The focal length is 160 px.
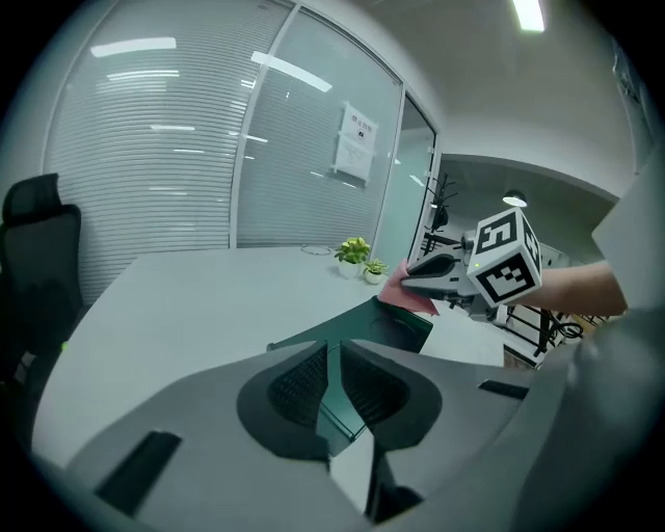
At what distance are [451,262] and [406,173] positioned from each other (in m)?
1.820

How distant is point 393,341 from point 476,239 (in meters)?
0.180

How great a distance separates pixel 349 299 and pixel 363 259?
0.572 feet

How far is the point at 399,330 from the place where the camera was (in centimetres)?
24.1

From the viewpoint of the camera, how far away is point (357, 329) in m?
0.228

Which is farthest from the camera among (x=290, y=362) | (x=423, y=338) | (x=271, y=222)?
(x=271, y=222)

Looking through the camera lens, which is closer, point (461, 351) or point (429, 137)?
point (461, 351)

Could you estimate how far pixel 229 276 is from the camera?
16.93 inches

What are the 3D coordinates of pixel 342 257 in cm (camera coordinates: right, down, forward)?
(3.2, -2.7, 55.5)

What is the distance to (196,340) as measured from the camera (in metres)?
0.207

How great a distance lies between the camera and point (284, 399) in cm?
6.1

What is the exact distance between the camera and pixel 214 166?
0.510m

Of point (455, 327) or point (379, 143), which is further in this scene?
point (379, 143)

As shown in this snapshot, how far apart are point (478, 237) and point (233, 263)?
2.169 feet

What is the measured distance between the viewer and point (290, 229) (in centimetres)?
84.3

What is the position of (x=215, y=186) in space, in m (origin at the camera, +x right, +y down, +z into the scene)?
(-0.512, -0.341, 0.547)

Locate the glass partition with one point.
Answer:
[282, 157]

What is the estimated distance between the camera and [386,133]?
96.7cm
